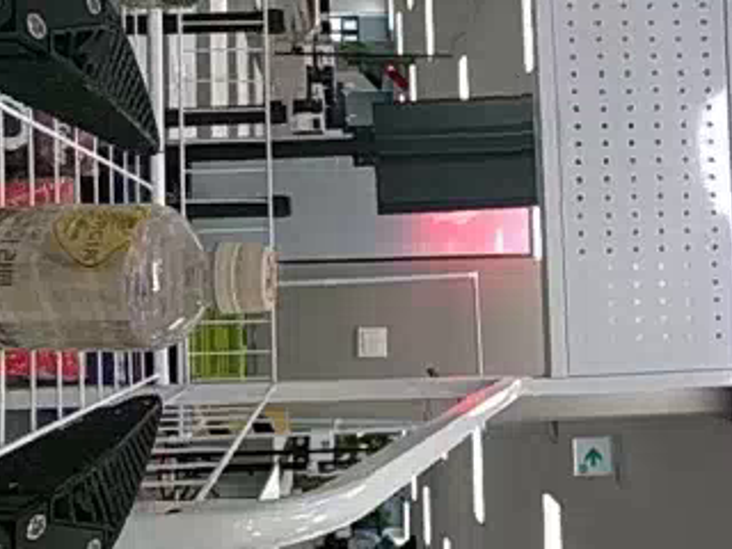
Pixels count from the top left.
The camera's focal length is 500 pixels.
more remote of pixel (438, 367) and pixel (611, 454) = pixel (611, 454)
true distance pixel (483, 220) to pixel (611, 454) = 167 cm
farther item, pixel (483, 220) vs pixel (481, 170) = pixel (483, 220)
straight-line distance pixel (685, 447) to pixel (481, 170) = 179 cm
